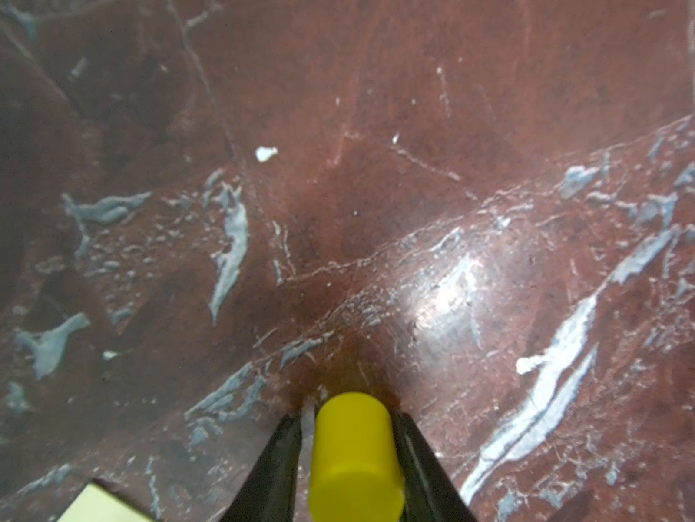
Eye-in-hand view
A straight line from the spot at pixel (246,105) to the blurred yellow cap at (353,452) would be 89 millimeters long.
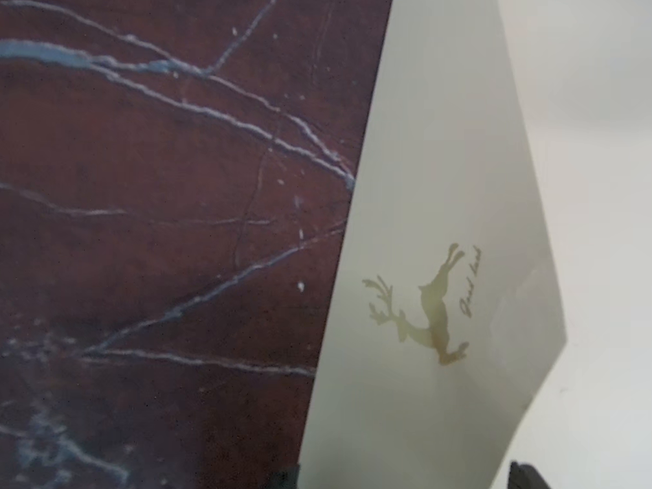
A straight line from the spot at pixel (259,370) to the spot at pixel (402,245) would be 46 millimeters long.
